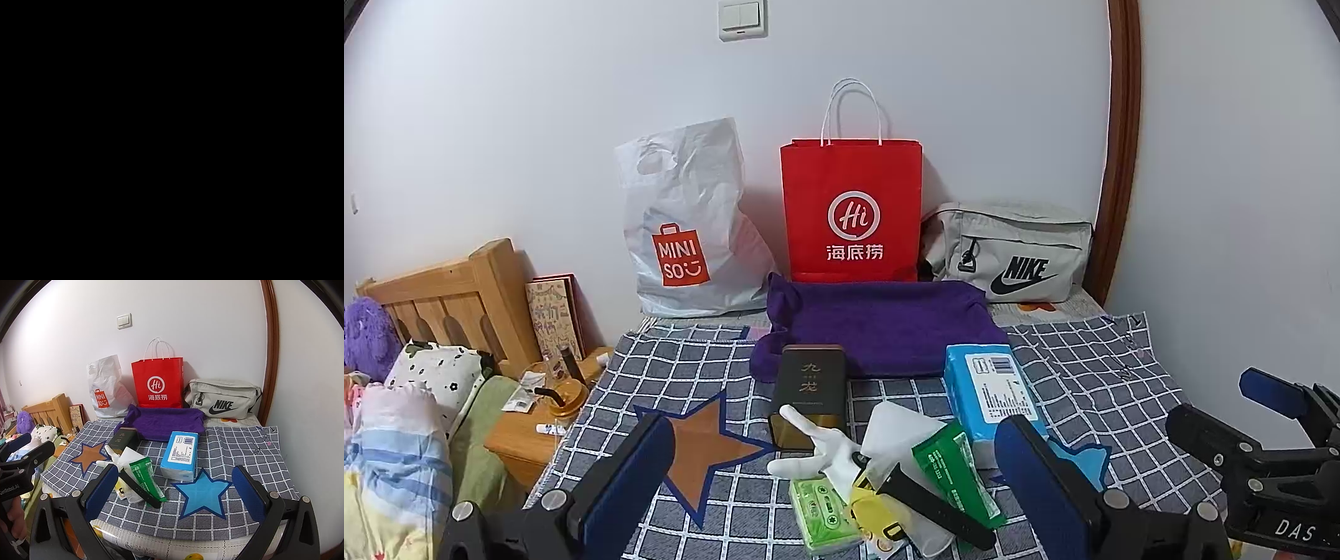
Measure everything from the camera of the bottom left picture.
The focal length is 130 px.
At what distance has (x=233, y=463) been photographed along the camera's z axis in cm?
37.9

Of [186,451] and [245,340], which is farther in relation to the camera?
[245,340]

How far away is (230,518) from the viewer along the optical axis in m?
0.23

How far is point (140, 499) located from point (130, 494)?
0.03 meters

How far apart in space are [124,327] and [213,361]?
1.729 ft

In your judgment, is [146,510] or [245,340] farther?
[245,340]

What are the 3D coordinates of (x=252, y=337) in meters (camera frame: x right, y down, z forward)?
(0.418, -0.445, 0.518)

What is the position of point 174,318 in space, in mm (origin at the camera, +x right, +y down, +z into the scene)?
(9, -519, 540)

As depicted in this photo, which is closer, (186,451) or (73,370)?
(186,451)

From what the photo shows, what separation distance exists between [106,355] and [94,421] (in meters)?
0.40

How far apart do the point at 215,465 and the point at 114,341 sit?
0.80 m

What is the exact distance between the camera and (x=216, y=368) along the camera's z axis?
0.65m

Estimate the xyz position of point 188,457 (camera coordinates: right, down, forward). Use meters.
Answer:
(0.045, 0.102, 0.353)

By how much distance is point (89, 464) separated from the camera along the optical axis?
403 mm

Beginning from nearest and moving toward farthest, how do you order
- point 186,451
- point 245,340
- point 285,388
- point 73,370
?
1. point 186,451
2. point 285,388
3. point 245,340
4. point 73,370

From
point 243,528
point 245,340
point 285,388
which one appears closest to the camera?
point 243,528

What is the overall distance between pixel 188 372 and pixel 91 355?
62.9 cm

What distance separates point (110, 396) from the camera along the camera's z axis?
59.0cm

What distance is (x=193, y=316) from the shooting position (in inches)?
20.58

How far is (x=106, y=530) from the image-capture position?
0.21 metres

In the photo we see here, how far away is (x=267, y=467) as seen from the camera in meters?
0.34

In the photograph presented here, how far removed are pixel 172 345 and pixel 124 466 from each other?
603 millimetres

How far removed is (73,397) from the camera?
2.840 feet
